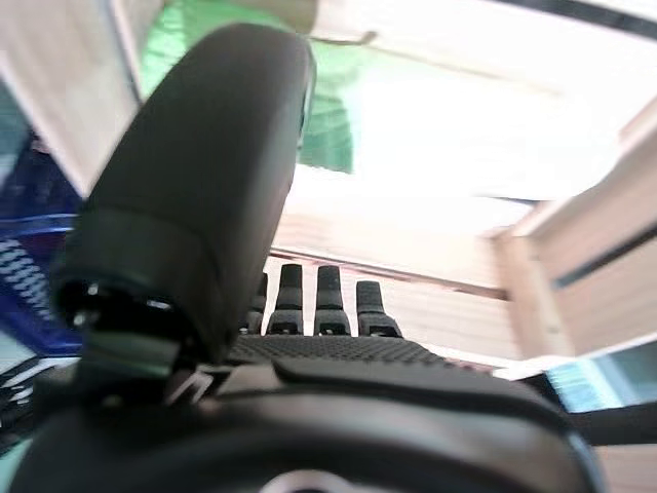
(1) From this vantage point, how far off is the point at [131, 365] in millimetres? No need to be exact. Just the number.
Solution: 50
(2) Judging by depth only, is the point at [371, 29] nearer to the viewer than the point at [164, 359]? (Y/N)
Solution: N.
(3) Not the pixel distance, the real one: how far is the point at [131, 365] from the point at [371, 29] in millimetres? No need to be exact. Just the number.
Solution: 228
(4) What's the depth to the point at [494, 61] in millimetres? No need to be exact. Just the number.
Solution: 200
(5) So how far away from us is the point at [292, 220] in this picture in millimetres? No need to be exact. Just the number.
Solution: 350
